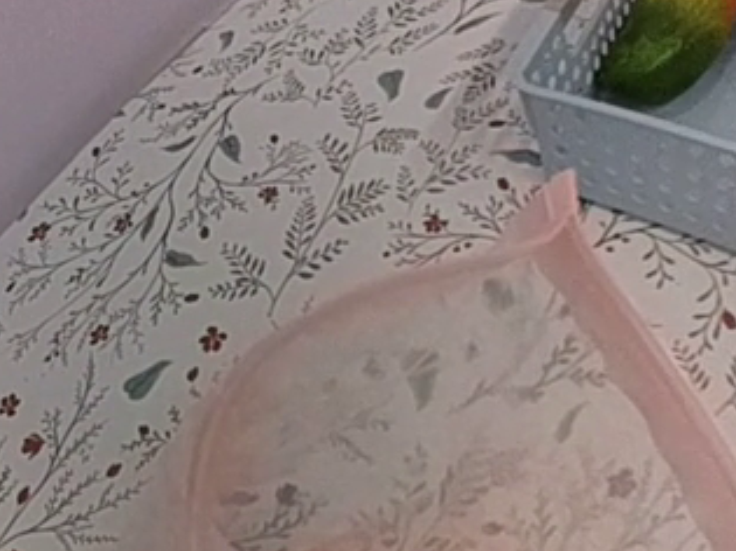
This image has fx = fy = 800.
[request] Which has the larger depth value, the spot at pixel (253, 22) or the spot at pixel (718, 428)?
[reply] the spot at pixel (253, 22)
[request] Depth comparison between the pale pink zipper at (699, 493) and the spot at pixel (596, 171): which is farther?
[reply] the spot at pixel (596, 171)
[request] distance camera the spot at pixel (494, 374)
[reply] about 39.0 cm
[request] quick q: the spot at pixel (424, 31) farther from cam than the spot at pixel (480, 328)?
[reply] yes
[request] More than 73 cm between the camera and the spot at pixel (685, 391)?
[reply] no
